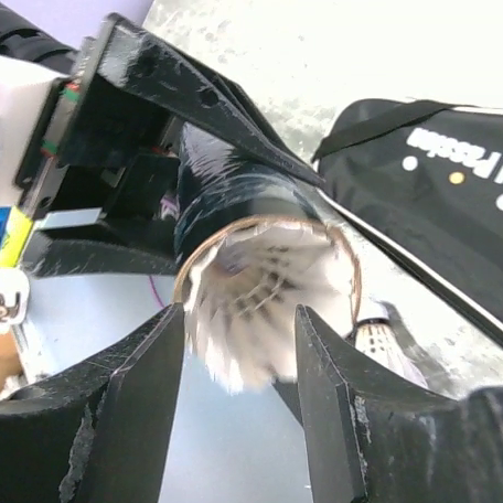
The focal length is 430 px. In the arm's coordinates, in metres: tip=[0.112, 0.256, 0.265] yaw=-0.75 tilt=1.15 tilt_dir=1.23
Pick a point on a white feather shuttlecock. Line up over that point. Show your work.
White feather shuttlecock: at (243, 284)
Where the gripper would land: (452, 311)
Gap right in the image ≈ -0.017 m
Gap up in the image ≈ 0.013 m
Image right, in the arm's axes = (cos(yaw), sin(yaw)) = (cos(-0.75), sin(-0.75)) = (0.732, -0.682)
Image up, in the arm's axes = (-sin(yaw), cos(yaw)) = (0.682, 0.732)
Move = gap right × image right + gap up × image up = -0.017 × (0.732, -0.682) + 0.013 × (0.682, 0.732) = (-0.004, 0.021) m
Target = tip + move = (0.112, 0.256) + (-0.004, 0.021) = (0.108, 0.277) m
Length of the move = √((-0.004)² + 0.021²) = 0.021 m
Already lined up (within 0.02 m)? 0.021 ≥ 0.02, so no
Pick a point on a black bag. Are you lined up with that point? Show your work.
Black bag: at (479, 199)
Where the gripper would land: (452, 311)
Gap right in the image ≈ 0.024 m
Gap up in the image ≈ 0.080 m
Image right, in the arm's axes = (cos(yaw), sin(yaw)) = (cos(-0.75), sin(-0.75)) = (0.732, -0.682)
Image up, in the arm's axes = (-sin(yaw), cos(yaw)) = (0.682, 0.732)
Move = gap right × image right + gap up × image up = 0.024 × (0.732, -0.682) + 0.080 × (0.682, 0.732) = (0.072, 0.042) m
Target = tip + move = (0.112, 0.256) + (0.072, 0.042) = (0.184, 0.298) m
Length of the move = √(0.072² + 0.042²) = 0.083 m
Lined up (within 0.02 m)? 0.083 ≥ 0.02, so no
